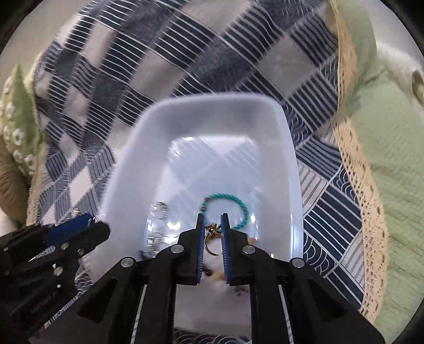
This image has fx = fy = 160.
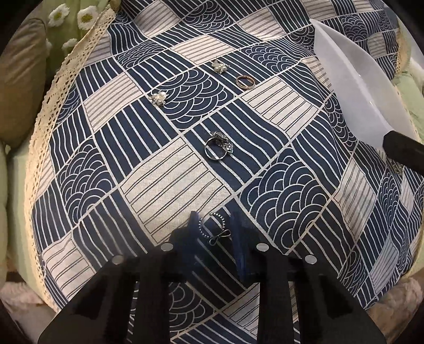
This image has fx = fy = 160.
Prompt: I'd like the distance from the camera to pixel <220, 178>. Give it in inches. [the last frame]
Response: It's 5.3 inches away.

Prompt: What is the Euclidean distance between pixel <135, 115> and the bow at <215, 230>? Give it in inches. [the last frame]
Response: Around 5.4 inches.

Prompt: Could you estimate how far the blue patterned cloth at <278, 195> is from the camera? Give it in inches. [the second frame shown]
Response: Close to 5.2 inches.

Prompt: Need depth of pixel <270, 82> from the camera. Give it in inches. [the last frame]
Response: About 6.7 inches.

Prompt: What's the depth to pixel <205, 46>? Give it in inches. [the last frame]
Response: Roughly 7.5 inches.

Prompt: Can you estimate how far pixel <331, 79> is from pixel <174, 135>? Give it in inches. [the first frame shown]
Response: roughly 10.9 inches

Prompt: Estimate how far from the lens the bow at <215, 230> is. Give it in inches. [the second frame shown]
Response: Around 4.9 inches.

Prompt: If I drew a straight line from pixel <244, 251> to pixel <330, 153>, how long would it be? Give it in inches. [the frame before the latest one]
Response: Just about 8.7 inches.

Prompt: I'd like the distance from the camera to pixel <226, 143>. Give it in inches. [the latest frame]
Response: 5.7 inches.

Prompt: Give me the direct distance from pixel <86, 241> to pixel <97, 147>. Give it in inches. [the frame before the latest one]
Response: I get 11.9 inches.

